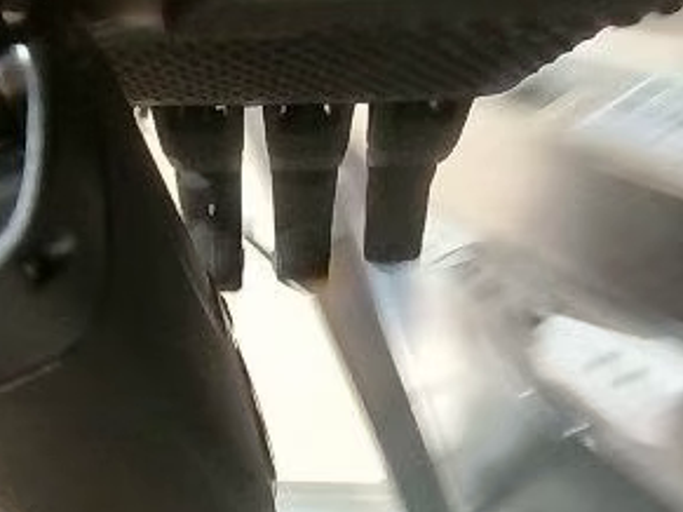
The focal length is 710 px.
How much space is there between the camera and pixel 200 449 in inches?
2.90

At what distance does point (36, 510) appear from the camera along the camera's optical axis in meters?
0.068

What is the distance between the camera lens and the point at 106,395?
0.061m

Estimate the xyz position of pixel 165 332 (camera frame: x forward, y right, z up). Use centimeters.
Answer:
(6.6, -1.7, -0.7)

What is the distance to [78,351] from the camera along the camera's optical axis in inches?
2.27

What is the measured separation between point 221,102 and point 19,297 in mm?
35

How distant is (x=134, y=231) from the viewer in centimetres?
6.1

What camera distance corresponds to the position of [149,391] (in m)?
0.065

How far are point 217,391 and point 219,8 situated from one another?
0.037 m

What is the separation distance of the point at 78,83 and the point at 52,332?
0.064ft

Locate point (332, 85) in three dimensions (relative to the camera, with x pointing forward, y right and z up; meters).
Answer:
(0.078, -0.001, 0.017)

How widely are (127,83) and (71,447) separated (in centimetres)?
3.5

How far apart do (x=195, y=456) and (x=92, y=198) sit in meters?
0.032

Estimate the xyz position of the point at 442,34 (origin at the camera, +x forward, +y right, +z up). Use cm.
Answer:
(6.9, 0.9, 1.9)

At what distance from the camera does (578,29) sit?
0.069 meters

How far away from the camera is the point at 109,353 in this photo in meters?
0.060

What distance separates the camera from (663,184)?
20.9cm
